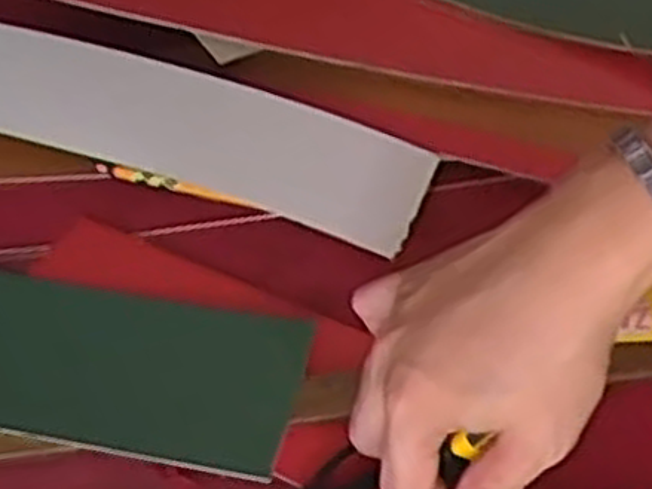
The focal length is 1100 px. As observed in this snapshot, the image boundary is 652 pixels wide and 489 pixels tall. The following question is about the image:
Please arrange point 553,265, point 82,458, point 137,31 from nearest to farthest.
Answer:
point 553,265 < point 82,458 < point 137,31

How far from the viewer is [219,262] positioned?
559 millimetres

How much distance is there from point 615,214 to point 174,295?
24.2 cm

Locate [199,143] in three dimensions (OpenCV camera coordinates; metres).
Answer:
(-0.068, -0.054, 0.591)

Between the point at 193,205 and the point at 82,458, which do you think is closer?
the point at 82,458

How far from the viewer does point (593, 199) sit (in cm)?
38.3

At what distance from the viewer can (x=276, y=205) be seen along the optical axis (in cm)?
58.0

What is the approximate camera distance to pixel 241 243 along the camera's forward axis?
56.7 cm

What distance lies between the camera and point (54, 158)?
60.1 centimetres

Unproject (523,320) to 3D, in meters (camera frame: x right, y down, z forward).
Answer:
(0.067, 0.026, 0.380)

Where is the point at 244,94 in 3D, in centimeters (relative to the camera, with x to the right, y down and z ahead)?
(-4.6, -8.4, 61.2)

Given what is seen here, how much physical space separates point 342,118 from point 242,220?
8.3 cm

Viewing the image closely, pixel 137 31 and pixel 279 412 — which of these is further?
pixel 137 31

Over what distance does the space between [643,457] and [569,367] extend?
0.117 m

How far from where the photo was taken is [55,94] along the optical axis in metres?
0.615

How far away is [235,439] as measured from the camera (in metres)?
0.573

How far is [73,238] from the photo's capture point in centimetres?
56.8

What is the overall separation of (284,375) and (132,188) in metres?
0.136

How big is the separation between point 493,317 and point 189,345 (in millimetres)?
211

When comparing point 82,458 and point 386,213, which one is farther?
point 386,213

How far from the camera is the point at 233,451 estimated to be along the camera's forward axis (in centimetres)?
57.7

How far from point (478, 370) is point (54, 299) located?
249 mm

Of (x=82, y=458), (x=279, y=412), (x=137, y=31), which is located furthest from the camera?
(x=137, y=31)
